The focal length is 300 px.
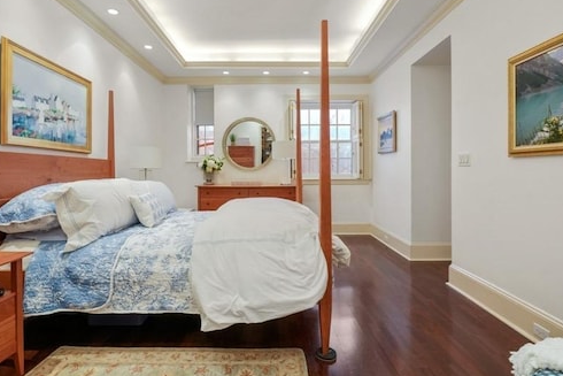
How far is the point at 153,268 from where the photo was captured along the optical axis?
1726 millimetres

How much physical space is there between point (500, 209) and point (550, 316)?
28.5 inches

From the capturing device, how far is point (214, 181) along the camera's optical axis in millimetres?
4901

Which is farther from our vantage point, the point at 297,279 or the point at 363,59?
the point at 363,59

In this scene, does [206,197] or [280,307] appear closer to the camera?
[280,307]

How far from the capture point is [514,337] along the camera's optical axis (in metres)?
2.08

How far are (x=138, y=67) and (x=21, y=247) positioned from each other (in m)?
2.93

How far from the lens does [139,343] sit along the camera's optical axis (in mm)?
1944

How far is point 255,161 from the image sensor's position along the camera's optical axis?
4.94m

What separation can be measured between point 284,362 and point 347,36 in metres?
3.85

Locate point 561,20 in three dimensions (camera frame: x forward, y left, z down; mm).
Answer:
(1773, -1609, -974)

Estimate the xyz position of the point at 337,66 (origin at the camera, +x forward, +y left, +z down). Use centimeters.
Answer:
(447, -82, -183)

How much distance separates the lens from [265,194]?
4453mm

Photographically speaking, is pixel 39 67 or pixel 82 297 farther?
pixel 39 67

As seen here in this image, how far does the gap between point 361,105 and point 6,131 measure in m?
4.49

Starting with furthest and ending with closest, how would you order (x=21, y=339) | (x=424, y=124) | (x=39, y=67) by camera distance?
(x=424, y=124) > (x=39, y=67) > (x=21, y=339)

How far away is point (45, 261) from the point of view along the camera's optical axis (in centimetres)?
172

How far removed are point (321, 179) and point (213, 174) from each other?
3.33 m

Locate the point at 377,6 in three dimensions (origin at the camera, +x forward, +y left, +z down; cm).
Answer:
(322, -103, -197)

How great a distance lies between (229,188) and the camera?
4.42 metres

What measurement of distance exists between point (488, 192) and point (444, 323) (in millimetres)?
1052

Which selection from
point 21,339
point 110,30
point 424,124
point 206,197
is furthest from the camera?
point 206,197

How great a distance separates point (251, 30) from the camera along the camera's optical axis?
145 inches
